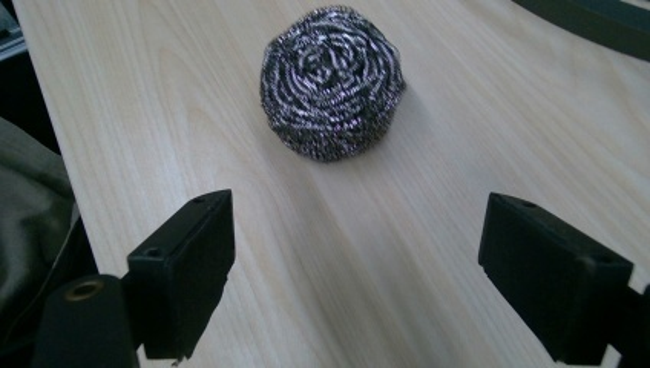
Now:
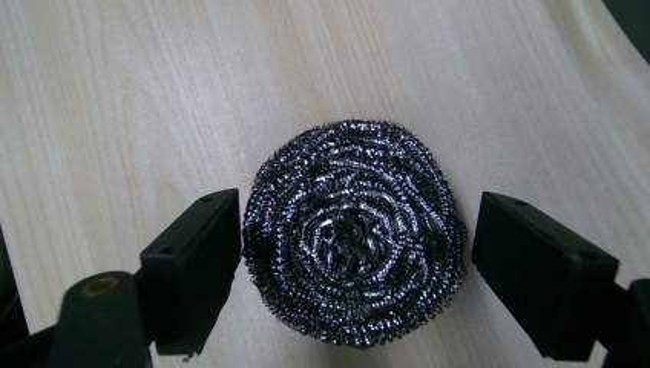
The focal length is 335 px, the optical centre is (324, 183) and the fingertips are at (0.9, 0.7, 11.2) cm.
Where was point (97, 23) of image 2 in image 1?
[137, 18]
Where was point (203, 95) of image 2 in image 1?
[217, 52]
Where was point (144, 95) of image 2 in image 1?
[175, 57]
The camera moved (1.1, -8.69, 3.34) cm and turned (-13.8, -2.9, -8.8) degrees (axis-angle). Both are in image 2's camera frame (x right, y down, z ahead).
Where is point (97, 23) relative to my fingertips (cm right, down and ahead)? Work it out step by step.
Match in image 1: (137, 18)
Lens distortion: small
With the camera's turn undone = (137, 18) rotated by (13.8, 2.9, 8.8) degrees = (165, -123)
Shift in y = -123 - 23 = -146 px
Pixels from centre = -123 - 183 = -306 px
Depth = (focal length * move down - pixels from centre * move ahead) / shift = (335 * (-8.69) - (-306) * 3.34) / (-146) = (-2911.15 - (-1022.04)) / (-146) = -1889.11 / (-146) = 12.9 cm
Right of the camera: about -8.9 cm
Down from the camera: about -6.2 cm
Offset = (right, down, depth) - fingertips = (-8.9, -6.2, 12.9) - (0.9, 0.7, 11.2) = (-9.8, -6.9, 1.7) cm
If I closed now, would that point be between the fingertips? no
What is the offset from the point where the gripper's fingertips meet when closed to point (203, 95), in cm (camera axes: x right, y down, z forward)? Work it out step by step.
Match in image 1: (217, 52)
Lens distortion: small
With the camera's turn undone = (217, 52) rotated by (13.8, 2.9, 8.8) degrees = (252, -66)
Shift in y = -66 - 95 = -161 px
Pixels from centre = -66 - 183 = -249 px
Depth = (focal length * move down - pixels from centre * move ahead) / shift = (335 * (-8.69) - (-249) * 3.34) / (-161) = (-2911.15 - (-831.66)) / (-161) = -2079.49 / (-161) = 12.9 cm
Right of the camera = (x - centre x) * depth / focal length = (203 - 324) * 12.9 / 335 = -4.7 cm
Down from the camera = (y - centre y) * depth / focal length = (95 - 183) * 12.9 / 335 = -3.4 cm
Offset = (right, down, depth) - fingertips = (-4.7, -3.4, 12.9) - (0.9, 0.7, 11.2) = (-5.6, -4.1, 1.7) cm
If I closed now, would that point be between the fingertips? no
